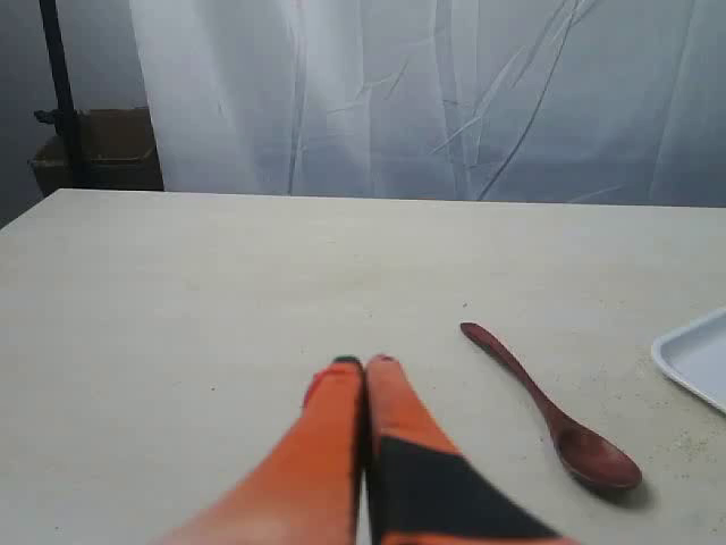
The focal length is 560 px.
[request] i need the depth for the spoon near (556, 410)
[cm]
[reply] 36.6 centimetres.
[request] Would you say the dark pole near (61, 93) lies more than 42 centimetres from where the camera is? Yes or no?
[reply] Yes.
[request] What's the z-distance of the cardboard box near (96, 153) from the camera? [cm]
[reply] 97.1 centimetres.
[request] Find the distance between the spoon near (556, 410) and the cardboard box near (96, 153). [cm]
[reply] 88.1 centimetres.
